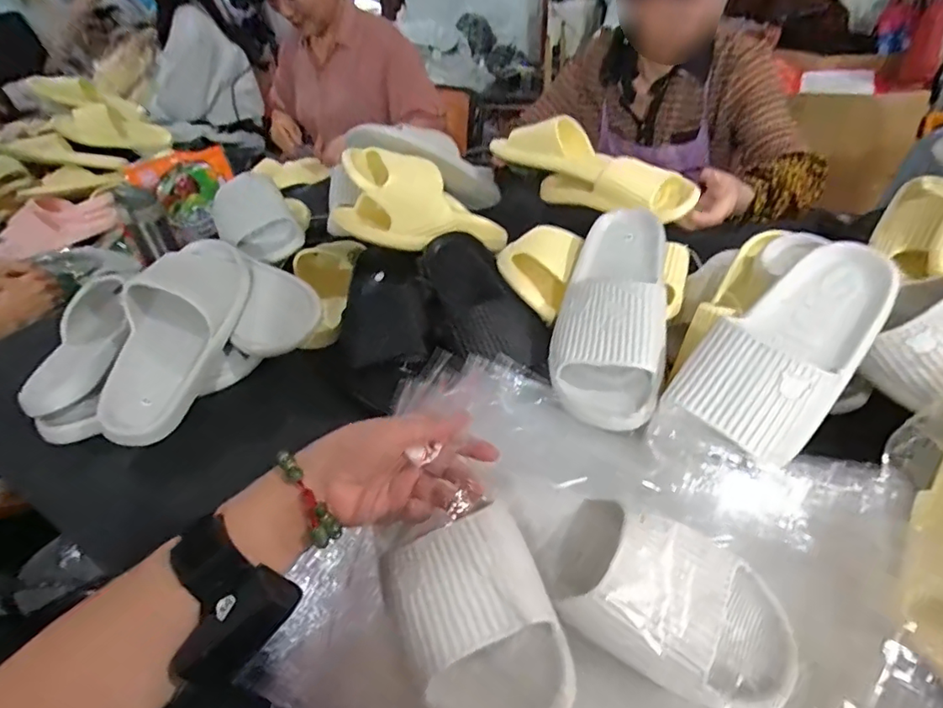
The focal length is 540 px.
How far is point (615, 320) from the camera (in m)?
0.52
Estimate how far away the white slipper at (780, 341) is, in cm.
47.2
